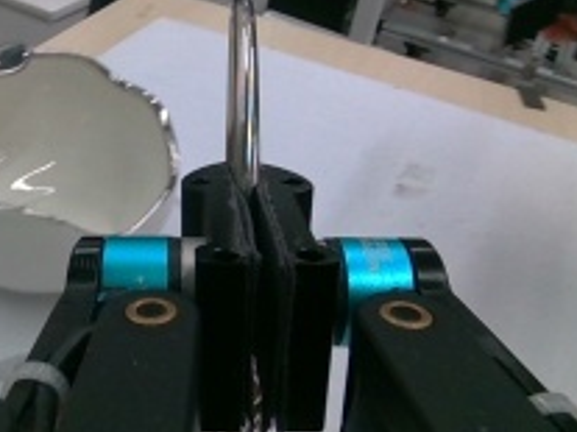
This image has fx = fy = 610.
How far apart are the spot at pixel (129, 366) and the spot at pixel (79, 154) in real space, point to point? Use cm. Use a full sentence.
The distance from the spot at pixel (129, 366) to the spot at pixel (79, 154) is 29.4 centimeters.
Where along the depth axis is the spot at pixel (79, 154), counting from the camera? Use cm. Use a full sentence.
The distance between the lens and the spot at pixel (79, 154) is 33.1 centimeters.
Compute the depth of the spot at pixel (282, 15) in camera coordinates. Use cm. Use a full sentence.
The range from the camera to the spot at pixel (282, 15) is 232.4 centimeters.
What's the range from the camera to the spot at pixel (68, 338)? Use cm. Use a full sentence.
The distance between the lens and the spot at pixel (68, 338) is 7.2 centimeters.
